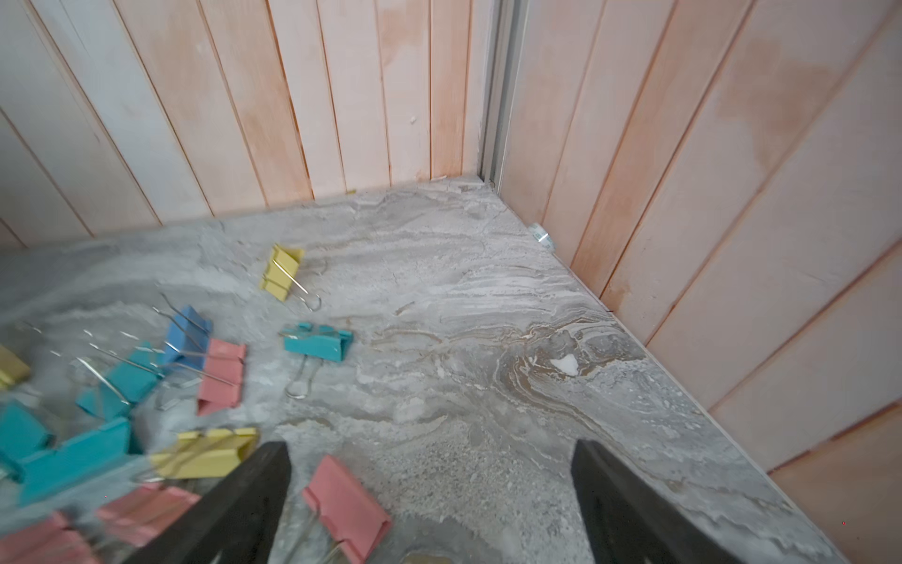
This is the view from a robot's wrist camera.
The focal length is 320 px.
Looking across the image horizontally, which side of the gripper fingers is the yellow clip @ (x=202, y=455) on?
left
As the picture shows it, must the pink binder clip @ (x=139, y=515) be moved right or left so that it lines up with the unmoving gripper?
right
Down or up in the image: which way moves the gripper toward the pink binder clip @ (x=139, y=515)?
down
